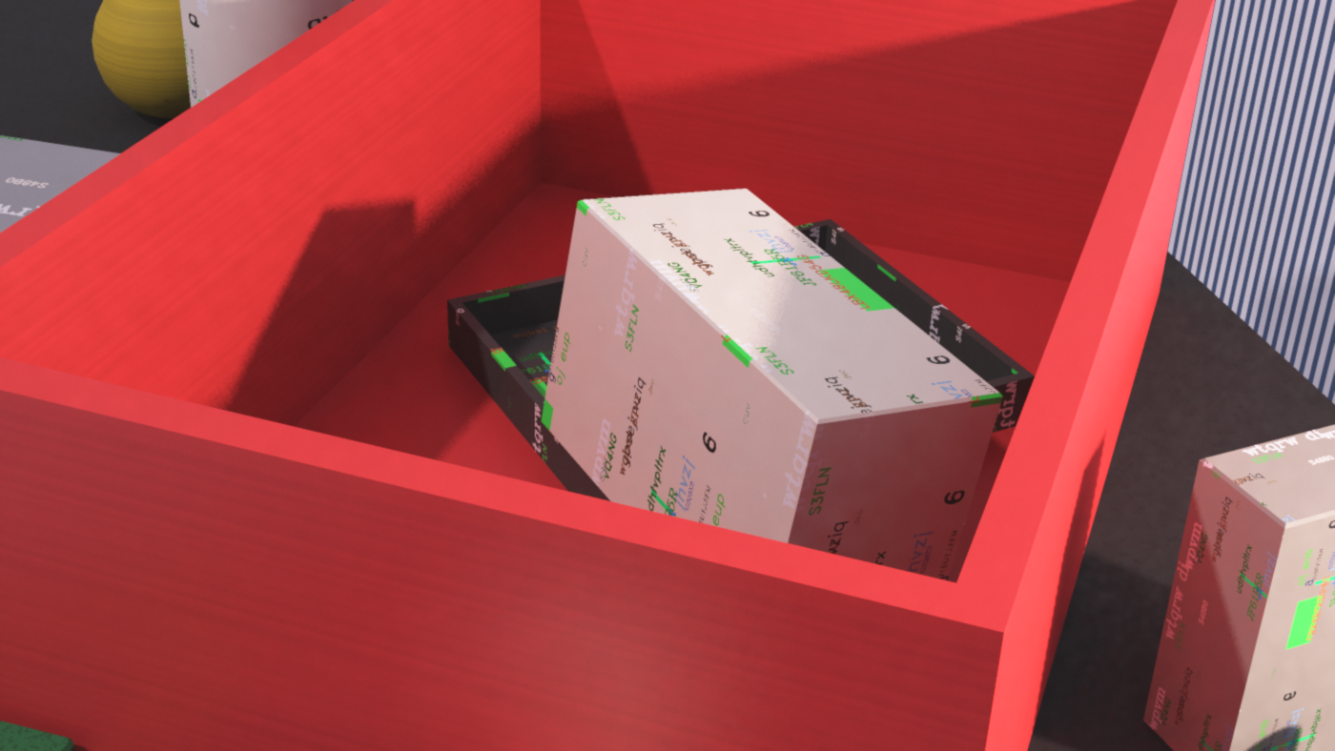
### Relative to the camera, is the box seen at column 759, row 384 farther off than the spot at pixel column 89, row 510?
Yep

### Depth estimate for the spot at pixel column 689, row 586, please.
Approximately 0.36 m

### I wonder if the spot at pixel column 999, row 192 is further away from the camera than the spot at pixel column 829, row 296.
Yep

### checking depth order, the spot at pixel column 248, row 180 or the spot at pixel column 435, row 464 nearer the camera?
The spot at pixel column 435, row 464

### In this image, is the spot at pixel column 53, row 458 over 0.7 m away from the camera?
Nope

